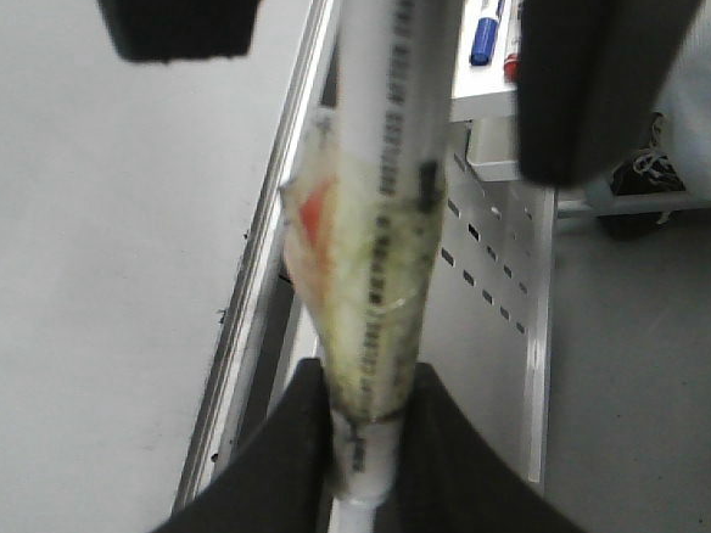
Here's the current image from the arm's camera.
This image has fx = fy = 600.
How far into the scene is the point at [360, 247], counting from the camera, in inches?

3.1 inches or so.

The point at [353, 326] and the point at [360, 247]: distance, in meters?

Best guess: 0.013 meters.

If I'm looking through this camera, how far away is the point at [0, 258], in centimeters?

16.2 centimeters.

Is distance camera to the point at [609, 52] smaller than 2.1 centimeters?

no

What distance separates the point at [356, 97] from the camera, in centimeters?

Around 7.0 centimeters.

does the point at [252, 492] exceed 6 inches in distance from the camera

no

